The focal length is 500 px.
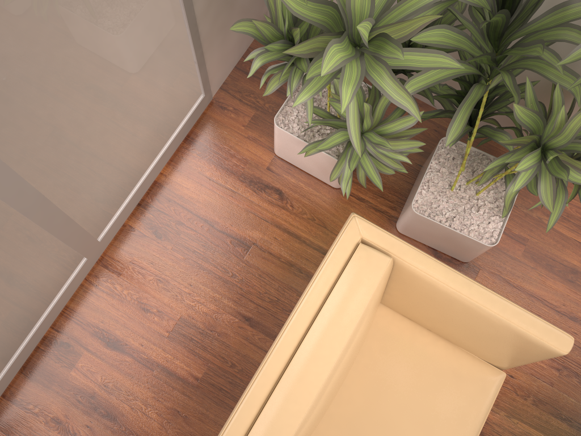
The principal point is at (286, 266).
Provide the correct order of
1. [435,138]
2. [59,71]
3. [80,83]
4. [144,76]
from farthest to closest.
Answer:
1. [435,138]
2. [144,76]
3. [80,83]
4. [59,71]

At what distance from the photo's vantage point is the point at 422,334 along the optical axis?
80.8 inches

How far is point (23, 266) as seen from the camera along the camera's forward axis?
1943mm

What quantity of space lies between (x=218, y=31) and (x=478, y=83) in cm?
132

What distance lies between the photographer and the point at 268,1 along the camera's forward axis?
156 centimetres

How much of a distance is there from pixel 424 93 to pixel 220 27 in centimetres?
101

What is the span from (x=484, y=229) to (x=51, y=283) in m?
1.96

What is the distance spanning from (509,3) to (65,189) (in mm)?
1630

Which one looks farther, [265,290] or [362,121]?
[265,290]

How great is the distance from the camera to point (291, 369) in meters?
1.60

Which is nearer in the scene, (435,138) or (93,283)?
(93,283)

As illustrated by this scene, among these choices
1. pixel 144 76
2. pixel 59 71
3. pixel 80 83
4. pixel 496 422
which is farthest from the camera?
pixel 496 422

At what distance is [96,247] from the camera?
240 cm

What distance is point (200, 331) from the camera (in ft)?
7.97

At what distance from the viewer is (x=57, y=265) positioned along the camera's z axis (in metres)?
2.17

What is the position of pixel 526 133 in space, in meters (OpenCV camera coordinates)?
(1.13, -0.63, 2.36)

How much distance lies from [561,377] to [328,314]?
1480 millimetres

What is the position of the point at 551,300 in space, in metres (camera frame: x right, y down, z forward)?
(1.33, 0.17, 2.51)

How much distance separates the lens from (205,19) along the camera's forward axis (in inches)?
87.0

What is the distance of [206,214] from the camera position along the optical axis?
101 inches

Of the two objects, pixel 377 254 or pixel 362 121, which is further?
pixel 362 121

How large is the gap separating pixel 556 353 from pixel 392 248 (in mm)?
648

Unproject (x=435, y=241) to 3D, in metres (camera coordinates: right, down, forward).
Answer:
(0.73, -0.12, 2.46)
